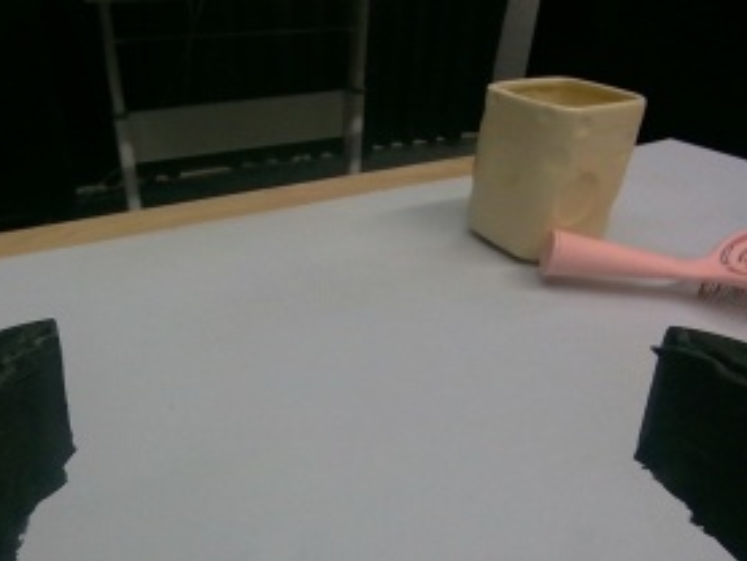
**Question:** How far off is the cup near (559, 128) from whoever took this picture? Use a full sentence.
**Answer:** The cup near (559, 128) lies at roughly 14.4 inches from the camera.

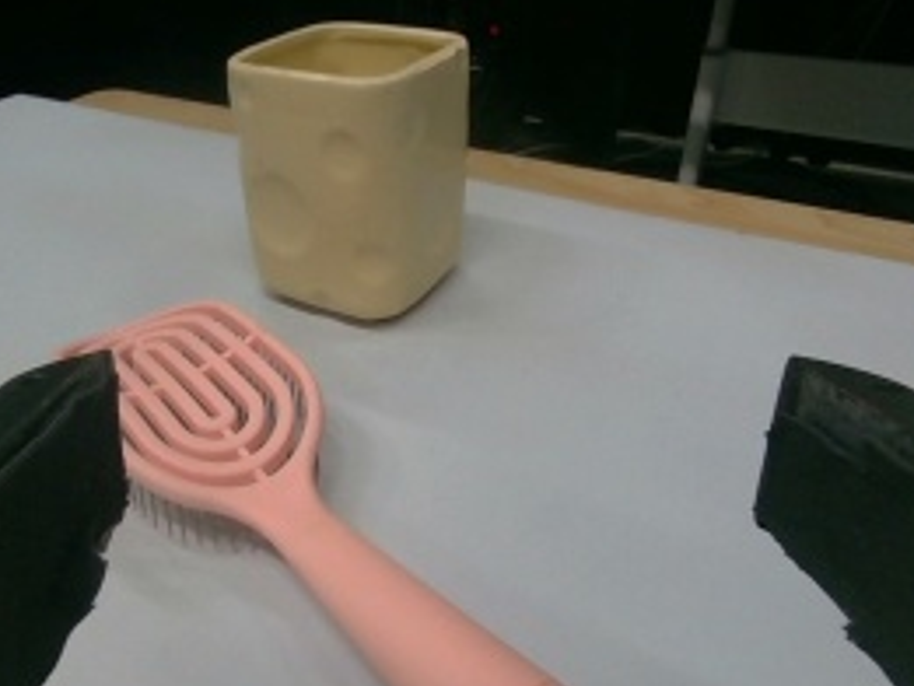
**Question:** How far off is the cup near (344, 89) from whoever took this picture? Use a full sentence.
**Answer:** The cup near (344, 89) lies at roughly 11.1 inches from the camera.

